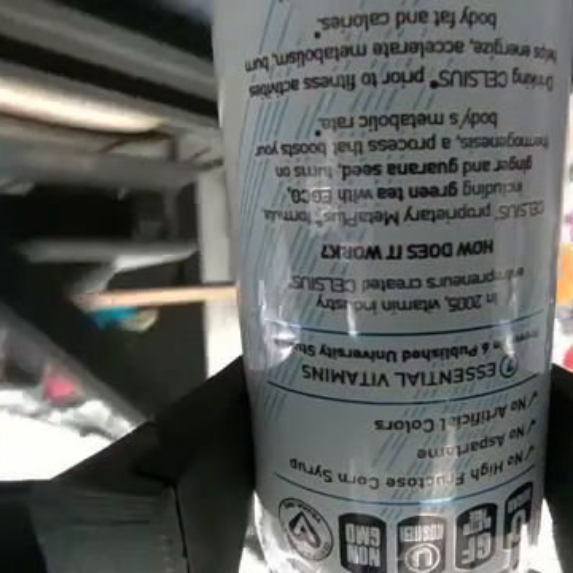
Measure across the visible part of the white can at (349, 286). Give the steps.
True span ≈ 4.8 cm
Edge pixels: (239, 286), (553, 286)
Span in pixels = 553 - 239 = 314 px
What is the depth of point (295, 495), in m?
0.079
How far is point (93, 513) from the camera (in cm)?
4.6
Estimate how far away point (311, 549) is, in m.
0.079
